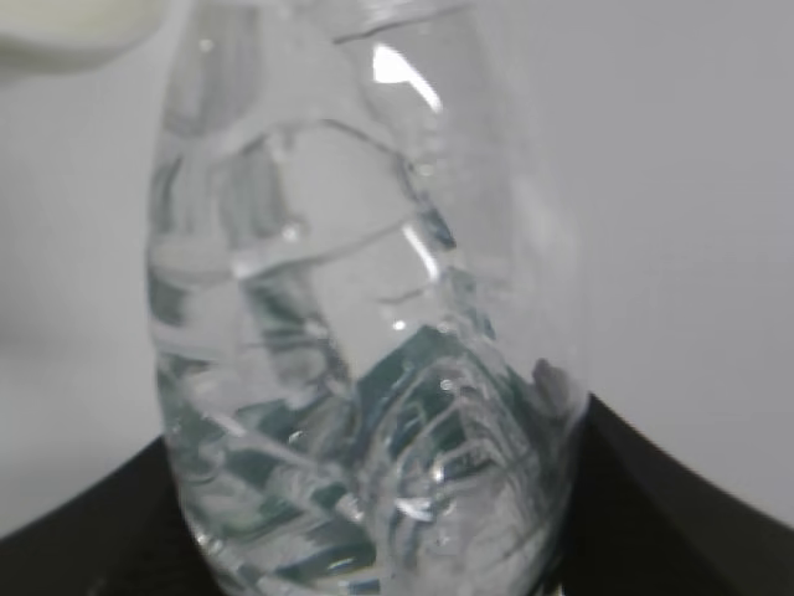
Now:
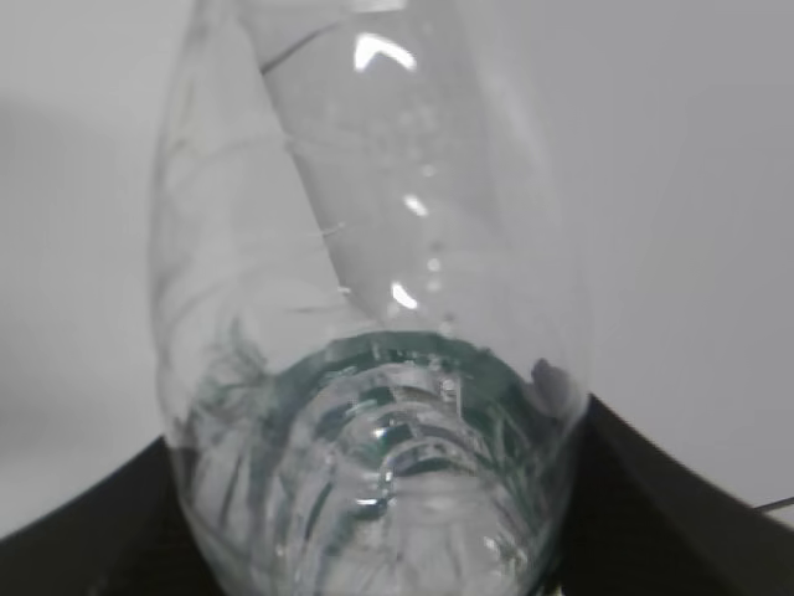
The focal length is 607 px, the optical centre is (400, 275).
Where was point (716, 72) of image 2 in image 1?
[734, 183]
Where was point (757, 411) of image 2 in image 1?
hidden
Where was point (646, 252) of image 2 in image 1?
[626, 329]
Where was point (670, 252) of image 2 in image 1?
[648, 336]
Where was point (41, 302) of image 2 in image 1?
[45, 207]
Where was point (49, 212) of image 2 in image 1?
[75, 122]
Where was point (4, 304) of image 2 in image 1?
[9, 199]
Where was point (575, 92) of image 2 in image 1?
[600, 162]
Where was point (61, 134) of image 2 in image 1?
[107, 49]
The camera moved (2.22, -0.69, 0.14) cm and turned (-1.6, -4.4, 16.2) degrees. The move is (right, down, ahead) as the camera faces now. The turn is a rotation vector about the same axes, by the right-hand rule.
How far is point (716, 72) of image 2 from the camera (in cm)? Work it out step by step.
Same point in image 1: (734, 183)
Lens distortion: small
Corrected for the turn = (734, 183) rotated by (1.6, 4.4, -16.2) degrees = (755, 60)
Shift in x = 755 − 716 = 39 px
Pixels from centre = 755 − 400 = 355 px
Depth = (focal length × move right − pixels from centre × move ahead) / shift = (607 × 2.22 − 355 × 0.14) / 39 = (1347.54 − 49.7) / 39 = 1297.84 / 39 = 33.3 cm
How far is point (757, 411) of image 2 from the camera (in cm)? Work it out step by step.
Same point in image 1: hidden, so can't triangulate
Estimated depth ≈ 31.2 cm
